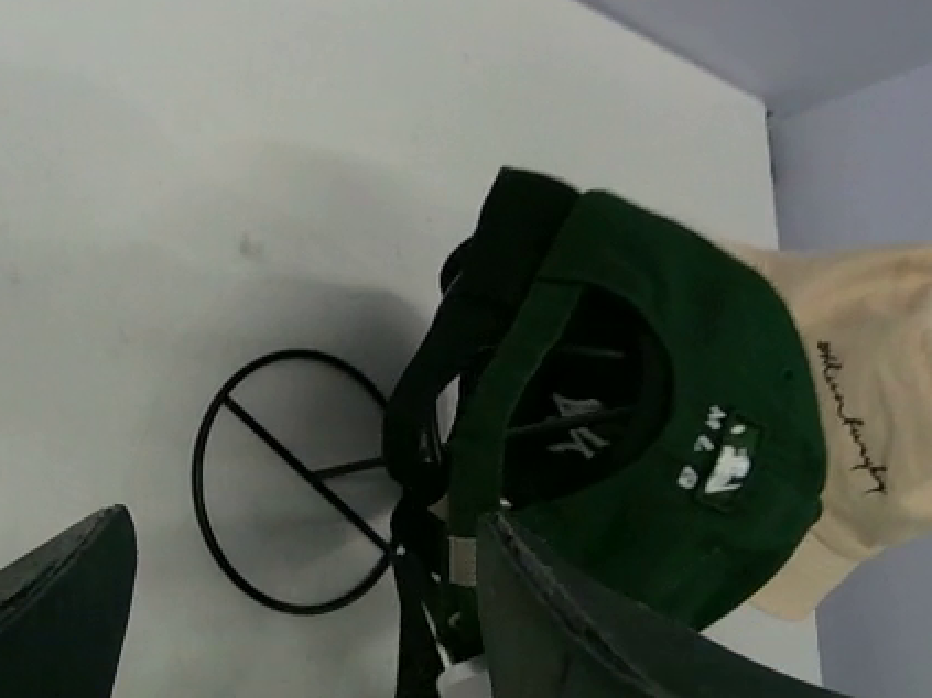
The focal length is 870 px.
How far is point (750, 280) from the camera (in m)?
0.289
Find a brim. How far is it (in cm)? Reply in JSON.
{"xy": [814, 571], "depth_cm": 53.6}
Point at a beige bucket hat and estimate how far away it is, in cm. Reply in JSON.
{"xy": [922, 351], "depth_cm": 46.7}
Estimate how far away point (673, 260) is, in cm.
28.5
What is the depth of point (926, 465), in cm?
47.2
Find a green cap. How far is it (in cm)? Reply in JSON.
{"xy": [701, 498], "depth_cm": 27.4}
